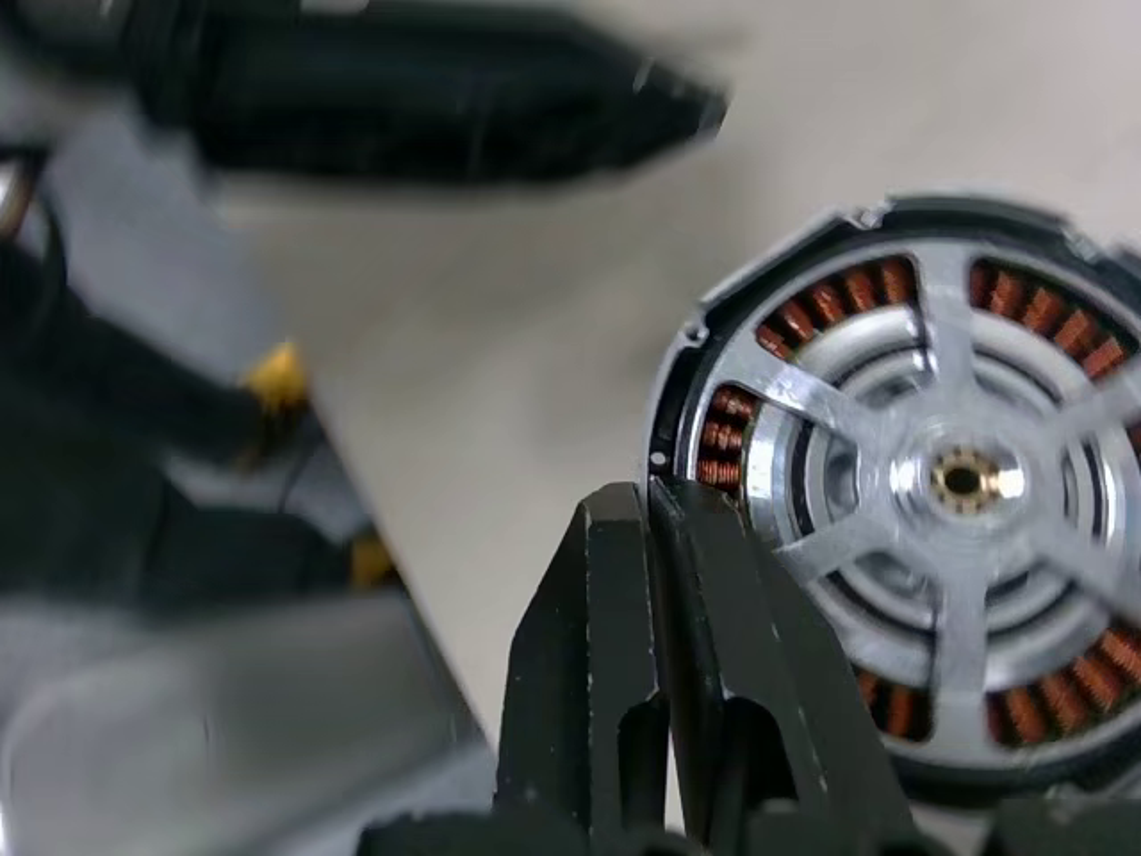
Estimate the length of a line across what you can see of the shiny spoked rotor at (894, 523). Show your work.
Physical size ~ 7.1 cm
Edge pixels: (894, 205), (894, 751)
Size in the image = 751 - 205 = 546 px
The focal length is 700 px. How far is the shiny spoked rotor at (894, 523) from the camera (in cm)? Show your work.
Distance = focal length * physical size / size in the image = 700 * 7.1 / 546 = 9.1 cm
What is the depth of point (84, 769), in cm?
23.3
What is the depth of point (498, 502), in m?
0.156
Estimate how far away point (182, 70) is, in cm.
9.5
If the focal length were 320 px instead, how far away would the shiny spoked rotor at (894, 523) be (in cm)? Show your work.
Distance = focal length * physical size / size in the image = 320 * 7.1 / 546 = 4.2 cm
